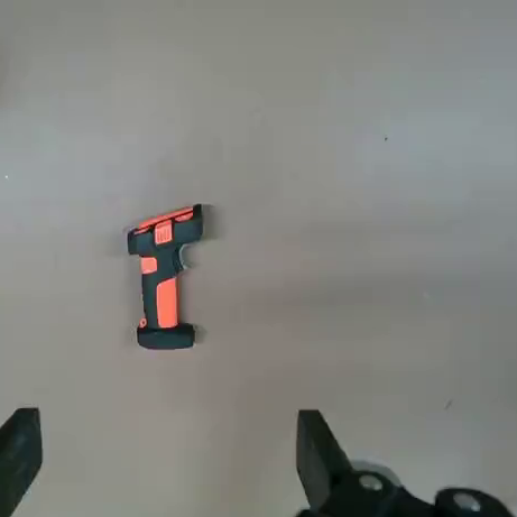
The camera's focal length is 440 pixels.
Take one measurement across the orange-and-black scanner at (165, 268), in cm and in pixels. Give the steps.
Real size ~ 18.6 cm
Endpoints: (165, 214), (165, 349)
Size in the image = 349 - 214 = 135 px
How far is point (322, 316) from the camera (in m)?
0.612
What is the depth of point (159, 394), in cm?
63.9
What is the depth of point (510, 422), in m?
0.631
